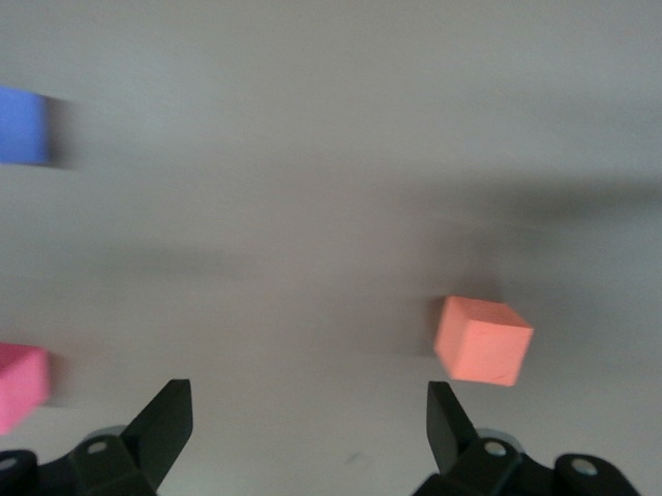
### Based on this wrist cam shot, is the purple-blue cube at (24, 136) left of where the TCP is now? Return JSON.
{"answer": true}

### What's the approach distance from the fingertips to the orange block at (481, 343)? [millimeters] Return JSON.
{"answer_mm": 199}

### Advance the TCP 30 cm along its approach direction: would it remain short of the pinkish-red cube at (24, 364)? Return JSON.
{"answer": false}

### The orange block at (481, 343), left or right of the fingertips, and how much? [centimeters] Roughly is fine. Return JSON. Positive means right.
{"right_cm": 14}

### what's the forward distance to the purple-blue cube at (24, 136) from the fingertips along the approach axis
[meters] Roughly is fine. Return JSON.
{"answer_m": 0.19}

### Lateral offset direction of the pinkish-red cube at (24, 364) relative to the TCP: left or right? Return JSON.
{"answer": "left"}

